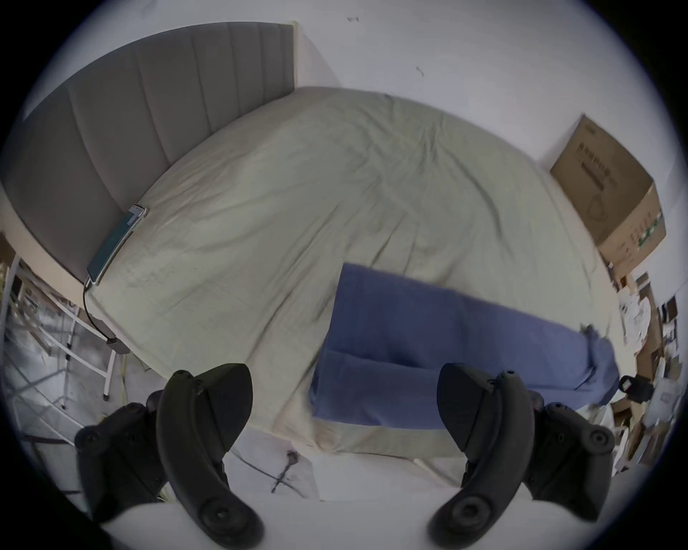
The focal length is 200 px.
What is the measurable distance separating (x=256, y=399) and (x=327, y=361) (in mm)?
72

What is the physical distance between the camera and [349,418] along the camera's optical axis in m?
0.139

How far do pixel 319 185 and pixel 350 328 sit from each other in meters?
0.211

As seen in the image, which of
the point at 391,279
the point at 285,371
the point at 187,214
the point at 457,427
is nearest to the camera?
the point at 457,427

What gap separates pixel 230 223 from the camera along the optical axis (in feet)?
0.763

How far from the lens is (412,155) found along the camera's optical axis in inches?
14.07

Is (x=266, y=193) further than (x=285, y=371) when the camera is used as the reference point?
Yes

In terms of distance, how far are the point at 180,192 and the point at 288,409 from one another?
0.373 meters

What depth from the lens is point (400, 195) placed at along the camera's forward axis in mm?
285

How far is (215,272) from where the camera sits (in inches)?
7.74

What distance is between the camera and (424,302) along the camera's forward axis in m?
0.197

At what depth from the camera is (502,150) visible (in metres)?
0.549

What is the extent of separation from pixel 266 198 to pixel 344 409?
26.9 centimetres

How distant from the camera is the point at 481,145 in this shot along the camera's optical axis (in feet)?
1.641

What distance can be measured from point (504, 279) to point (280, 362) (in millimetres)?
301

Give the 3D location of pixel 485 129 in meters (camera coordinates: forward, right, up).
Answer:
(0.677, 0.699, 0.728)

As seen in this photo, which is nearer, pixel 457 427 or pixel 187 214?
pixel 457 427

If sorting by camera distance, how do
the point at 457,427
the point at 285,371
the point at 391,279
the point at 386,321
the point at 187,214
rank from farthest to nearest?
the point at 187,214
the point at 391,279
the point at 386,321
the point at 285,371
the point at 457,427

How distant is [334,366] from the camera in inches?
6.14

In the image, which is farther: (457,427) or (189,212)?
(189,212)

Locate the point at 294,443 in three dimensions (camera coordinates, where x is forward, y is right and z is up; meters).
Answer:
(0.131, -0.042, -0.141)

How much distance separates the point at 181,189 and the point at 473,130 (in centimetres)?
100.7

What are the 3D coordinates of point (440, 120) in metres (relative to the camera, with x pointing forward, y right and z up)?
(0.560, 0.357, 0.579)
